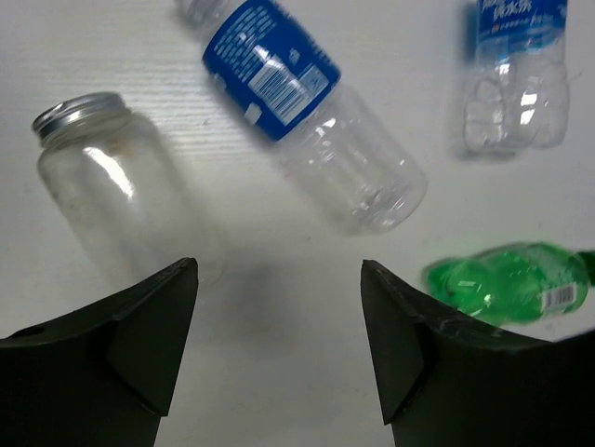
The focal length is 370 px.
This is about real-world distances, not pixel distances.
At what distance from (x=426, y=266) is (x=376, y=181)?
90 millimetres

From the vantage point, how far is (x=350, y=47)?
0.28 metres

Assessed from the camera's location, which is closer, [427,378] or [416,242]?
[427,378]

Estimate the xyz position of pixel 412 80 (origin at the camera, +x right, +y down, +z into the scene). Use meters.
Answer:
(0.098, -0.117, 0.291)

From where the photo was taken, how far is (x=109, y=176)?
0.26m

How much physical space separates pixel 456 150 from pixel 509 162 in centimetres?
5.4

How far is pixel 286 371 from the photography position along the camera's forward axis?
30.6 centimetres

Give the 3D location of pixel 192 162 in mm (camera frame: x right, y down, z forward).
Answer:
(-71, -47, 267)

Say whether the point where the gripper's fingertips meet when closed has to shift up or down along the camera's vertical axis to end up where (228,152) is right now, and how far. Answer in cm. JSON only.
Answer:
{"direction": "up", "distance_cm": 7.2}

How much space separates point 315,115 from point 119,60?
14.3cm

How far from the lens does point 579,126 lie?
1.080 ft

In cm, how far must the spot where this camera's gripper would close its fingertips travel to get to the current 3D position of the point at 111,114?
13.7

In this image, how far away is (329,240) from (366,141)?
85 millimetres

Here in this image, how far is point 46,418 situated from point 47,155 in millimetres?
232

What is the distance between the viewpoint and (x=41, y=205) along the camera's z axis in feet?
0.82

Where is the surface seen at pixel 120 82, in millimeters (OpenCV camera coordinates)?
(-117, -99, 249)

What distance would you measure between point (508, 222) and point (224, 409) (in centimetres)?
29.7

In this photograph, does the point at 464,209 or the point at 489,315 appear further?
the point at 464,209

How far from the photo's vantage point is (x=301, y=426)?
0.32 meters

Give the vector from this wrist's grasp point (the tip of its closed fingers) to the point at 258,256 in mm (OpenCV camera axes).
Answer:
(-19, 6, 138)

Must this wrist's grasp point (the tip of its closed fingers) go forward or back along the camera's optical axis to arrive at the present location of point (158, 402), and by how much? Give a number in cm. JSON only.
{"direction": "back", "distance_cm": 4.1}

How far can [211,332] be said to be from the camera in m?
0.29

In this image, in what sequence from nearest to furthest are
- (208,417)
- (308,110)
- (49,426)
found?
(49,426) < (308,110) < (208,417)

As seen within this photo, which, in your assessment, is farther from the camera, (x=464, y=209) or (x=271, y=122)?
(x=464, y=209)

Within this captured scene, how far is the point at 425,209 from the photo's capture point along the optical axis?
0.31 m

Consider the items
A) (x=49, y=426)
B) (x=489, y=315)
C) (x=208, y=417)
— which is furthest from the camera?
(x=208, y=417)

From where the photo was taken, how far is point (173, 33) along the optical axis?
251mm
